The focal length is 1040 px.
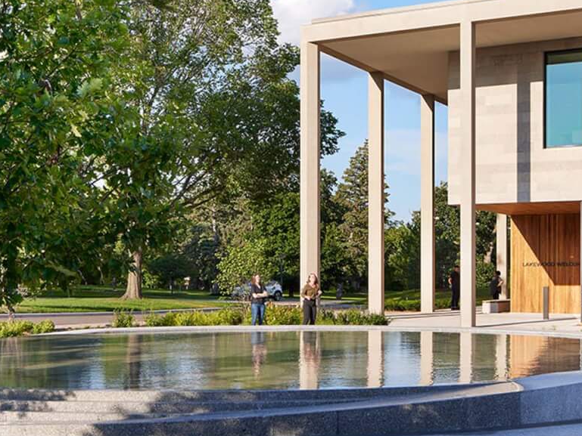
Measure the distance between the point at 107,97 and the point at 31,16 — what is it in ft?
2.92

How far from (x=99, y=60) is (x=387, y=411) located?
592 centimetres

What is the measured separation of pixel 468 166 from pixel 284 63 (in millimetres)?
18954

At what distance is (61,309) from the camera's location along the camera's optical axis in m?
39.0

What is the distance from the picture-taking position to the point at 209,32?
44.9 m

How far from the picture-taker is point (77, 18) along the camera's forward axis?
8281mm

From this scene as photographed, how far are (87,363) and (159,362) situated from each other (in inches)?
45.7

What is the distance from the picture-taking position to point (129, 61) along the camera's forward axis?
8761 mm

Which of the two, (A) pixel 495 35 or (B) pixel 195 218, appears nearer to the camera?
(A) pixel 495 35

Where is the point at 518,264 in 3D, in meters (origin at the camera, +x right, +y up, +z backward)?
(7.69, -1.55, -36.81)

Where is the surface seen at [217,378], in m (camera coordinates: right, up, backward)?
(-1.01, -2.19, -14.28)

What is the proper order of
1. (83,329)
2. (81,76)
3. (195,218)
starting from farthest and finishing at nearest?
1. (195,218)
2. (83,329)
3. (81,76)

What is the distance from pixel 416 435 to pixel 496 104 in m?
22.7

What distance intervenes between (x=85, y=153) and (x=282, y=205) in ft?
149

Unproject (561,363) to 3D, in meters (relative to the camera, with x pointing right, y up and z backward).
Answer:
(4.31, -2.32, -17.45)

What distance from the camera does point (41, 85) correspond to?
8.15 meters

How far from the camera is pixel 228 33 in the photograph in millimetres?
44727

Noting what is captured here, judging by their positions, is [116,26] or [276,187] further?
[276,187]

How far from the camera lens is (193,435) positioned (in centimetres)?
1180

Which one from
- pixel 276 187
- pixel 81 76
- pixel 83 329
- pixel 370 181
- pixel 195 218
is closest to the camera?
pixel 81 76

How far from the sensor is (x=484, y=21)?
29.9 meters

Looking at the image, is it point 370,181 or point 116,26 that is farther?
point 370,181

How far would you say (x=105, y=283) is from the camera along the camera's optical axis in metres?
9.07
